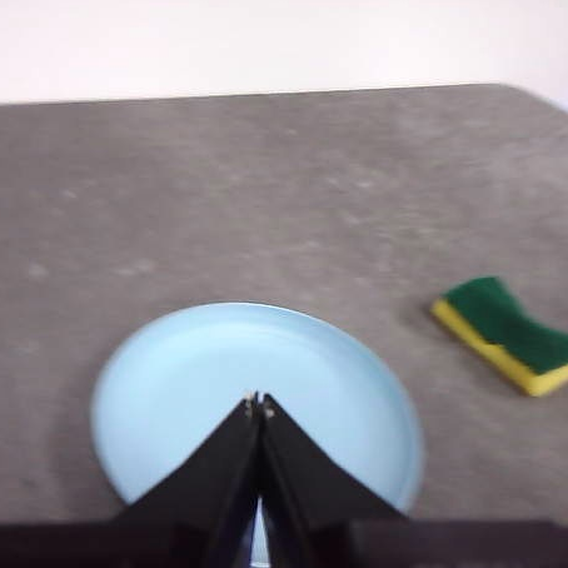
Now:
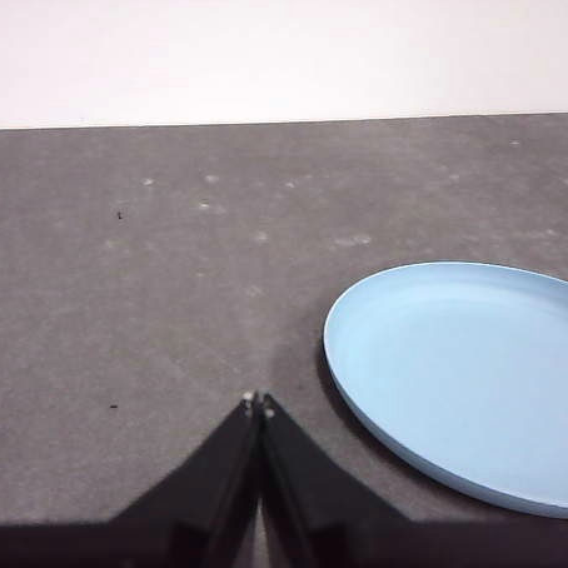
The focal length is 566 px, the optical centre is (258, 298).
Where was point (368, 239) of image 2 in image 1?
[149, 265]
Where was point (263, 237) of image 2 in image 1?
[39, 270]
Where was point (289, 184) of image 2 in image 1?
[68, 194]
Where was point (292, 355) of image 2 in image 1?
[69, 424]
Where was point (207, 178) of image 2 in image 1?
out of view
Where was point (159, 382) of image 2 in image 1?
out of view
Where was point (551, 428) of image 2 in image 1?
hidden
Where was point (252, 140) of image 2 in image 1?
[26, 130]
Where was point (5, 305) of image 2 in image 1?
out of view
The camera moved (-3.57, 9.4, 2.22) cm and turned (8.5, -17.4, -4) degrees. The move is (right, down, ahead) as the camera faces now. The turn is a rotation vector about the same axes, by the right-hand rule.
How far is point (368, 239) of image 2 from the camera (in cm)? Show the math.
Match in image 1: (149, 265)
Lens distortion: small
Corrected for the turn = (149, 265) rotated by (-8.5, 17.4, 4) degrees = (322, 348)
Shift in y = 348 - 239 = 109 px
Pixels from centre = 348 - 298 = 50 px
Depth = (focal length × move down - pixels from centre × move ahead) / shift = (566 × 9.4 - 50 × 2.22) / 109 = (5320.4 - 111) / 109 = 5209.4 / 109 = 47.8 cm
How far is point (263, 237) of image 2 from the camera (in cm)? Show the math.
Match in image 1: (39, 270)
Lens distortion: small
Corrected for the turn = (39, 270) rotated by (-8.5, 17.4, 4) degrees = (220, 345)
Shift in y = 345 - 237 = 108 px
Pixels from centre = 345 - 298 = 47 px
Depth = (focal length × move down - pixels from centre × move ahead) / shift = (566 × 9.4 - 47 × 2.22) / 108 = (5320.4 - 104.34) / 108 = 5216.06 / 108 = 48.3 cm
